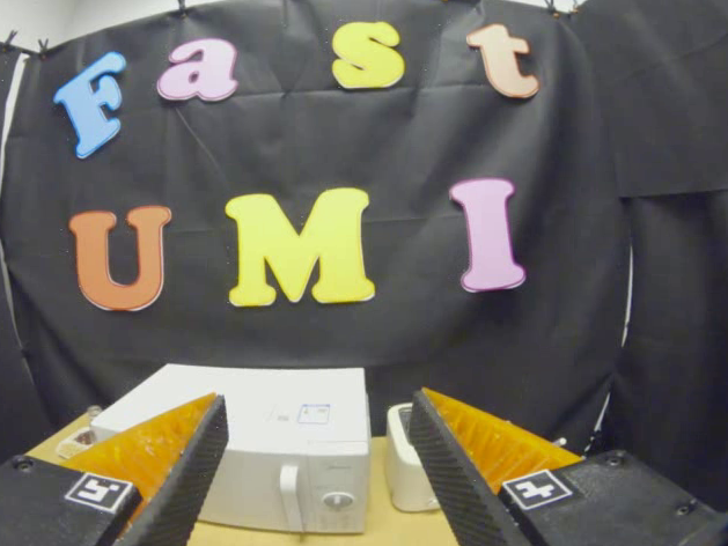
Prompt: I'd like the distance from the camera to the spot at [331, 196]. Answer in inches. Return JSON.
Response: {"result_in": 34.5}

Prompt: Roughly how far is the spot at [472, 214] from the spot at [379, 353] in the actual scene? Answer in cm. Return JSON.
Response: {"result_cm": 44.2}

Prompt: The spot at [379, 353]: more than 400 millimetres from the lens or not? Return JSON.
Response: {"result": true}

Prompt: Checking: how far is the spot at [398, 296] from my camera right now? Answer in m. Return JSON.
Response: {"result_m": 0.885}

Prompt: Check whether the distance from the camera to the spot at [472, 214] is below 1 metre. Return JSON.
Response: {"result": true}

